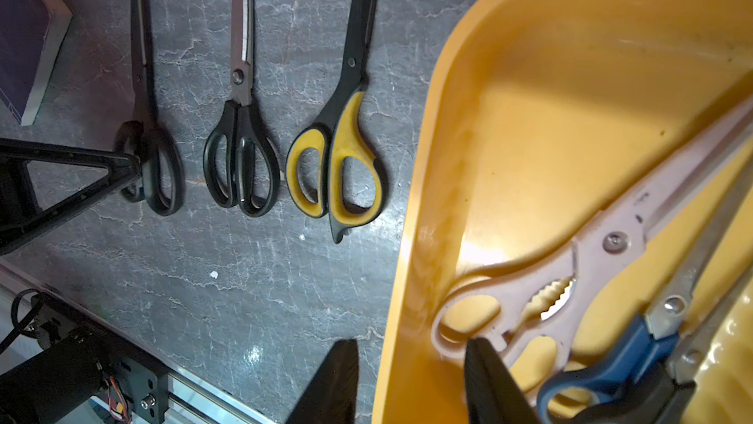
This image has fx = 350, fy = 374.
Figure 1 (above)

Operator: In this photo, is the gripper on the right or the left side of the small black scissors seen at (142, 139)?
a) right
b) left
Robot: a)
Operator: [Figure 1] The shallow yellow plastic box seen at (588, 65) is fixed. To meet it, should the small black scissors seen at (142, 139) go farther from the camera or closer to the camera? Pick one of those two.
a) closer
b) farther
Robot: a)
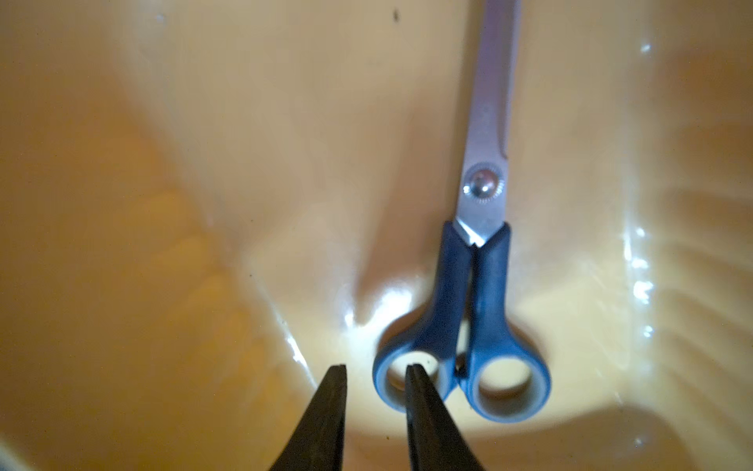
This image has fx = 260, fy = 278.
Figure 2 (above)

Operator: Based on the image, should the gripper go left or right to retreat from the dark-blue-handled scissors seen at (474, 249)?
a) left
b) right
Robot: a)
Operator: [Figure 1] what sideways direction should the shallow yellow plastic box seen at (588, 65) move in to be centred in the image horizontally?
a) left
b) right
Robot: a)
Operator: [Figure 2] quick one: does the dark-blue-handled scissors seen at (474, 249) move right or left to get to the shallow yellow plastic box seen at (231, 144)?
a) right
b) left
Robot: b)
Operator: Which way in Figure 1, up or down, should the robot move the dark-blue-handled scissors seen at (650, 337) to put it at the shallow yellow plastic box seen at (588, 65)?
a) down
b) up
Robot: b)
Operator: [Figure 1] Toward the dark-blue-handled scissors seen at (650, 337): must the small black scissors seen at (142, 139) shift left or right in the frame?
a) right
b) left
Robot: a)
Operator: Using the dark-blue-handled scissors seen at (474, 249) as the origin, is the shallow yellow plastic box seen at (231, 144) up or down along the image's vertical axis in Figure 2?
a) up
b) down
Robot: a)
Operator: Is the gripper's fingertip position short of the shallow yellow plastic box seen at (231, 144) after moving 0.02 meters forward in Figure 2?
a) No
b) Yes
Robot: b)
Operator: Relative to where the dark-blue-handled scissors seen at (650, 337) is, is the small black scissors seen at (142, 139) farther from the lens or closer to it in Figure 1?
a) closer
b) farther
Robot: b)
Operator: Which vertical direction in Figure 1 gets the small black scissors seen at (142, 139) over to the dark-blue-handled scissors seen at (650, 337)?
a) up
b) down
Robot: b)
